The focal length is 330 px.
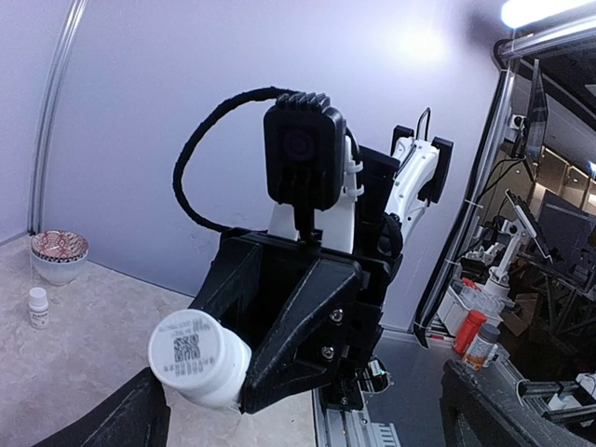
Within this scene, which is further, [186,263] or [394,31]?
[186,263]

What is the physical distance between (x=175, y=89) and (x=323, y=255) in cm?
61.2

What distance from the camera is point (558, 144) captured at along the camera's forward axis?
10.277 ft

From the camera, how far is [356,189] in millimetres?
171

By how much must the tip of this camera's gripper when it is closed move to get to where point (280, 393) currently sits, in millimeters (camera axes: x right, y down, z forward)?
(-9, 16, 24)

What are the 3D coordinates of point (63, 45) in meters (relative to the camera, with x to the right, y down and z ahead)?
(-0.557, -0.423, 0.557)

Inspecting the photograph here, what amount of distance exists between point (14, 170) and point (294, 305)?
793mm

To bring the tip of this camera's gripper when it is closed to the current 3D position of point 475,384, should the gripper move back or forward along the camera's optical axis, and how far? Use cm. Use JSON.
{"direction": "back", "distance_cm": 1.9}

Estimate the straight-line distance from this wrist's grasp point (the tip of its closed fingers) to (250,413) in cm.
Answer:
2.4

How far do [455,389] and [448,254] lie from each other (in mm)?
696

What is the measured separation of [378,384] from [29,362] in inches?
22.16

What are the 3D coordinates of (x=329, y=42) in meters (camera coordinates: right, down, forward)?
(0.062, -0.375, 0.608)

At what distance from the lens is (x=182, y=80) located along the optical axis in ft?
2.027

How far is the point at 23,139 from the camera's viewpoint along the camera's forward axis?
553mm

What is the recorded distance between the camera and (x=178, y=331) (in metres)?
0.091

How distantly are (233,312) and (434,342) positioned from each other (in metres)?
0.747

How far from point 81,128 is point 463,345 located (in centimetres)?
105.2

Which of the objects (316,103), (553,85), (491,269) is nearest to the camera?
(316,103)

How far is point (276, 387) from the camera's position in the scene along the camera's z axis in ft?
0.372

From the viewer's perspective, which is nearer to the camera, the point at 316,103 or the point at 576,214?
the point at 316,103

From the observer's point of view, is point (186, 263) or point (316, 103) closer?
point (316, 103)

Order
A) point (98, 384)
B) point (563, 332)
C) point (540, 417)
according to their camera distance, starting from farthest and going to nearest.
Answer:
point (563, 332) → point (540, 417) → point (98, 384)

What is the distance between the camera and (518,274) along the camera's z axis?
3.562m

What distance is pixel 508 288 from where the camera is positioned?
117.4cm

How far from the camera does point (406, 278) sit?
0.744m

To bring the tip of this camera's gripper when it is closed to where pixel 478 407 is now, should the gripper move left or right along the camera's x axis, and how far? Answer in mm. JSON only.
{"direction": "right", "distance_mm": 48}

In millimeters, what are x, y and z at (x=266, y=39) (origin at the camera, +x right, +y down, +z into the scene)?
(-67, -379, 603)
